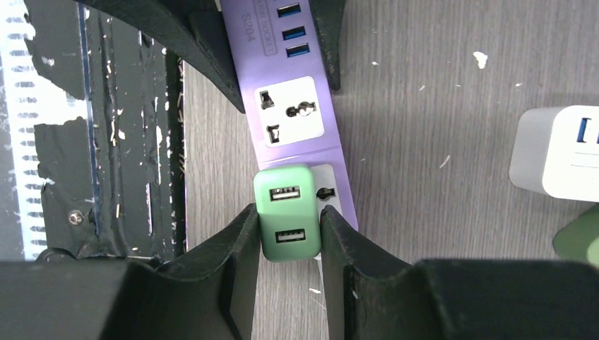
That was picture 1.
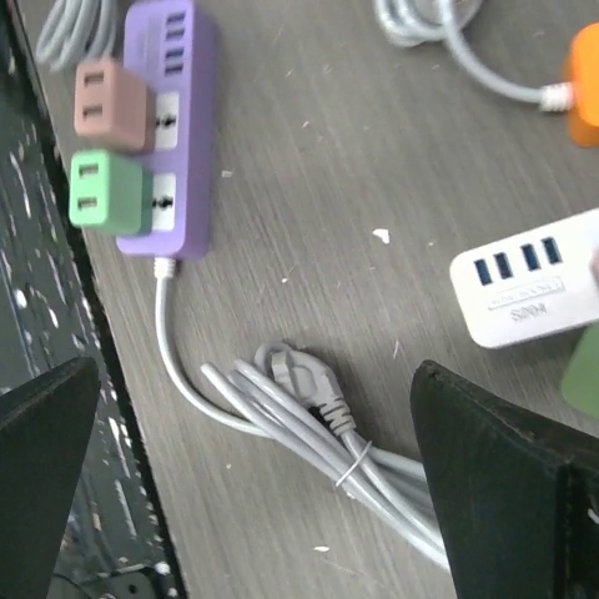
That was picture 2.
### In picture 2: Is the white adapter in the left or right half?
right

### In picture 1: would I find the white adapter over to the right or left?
right

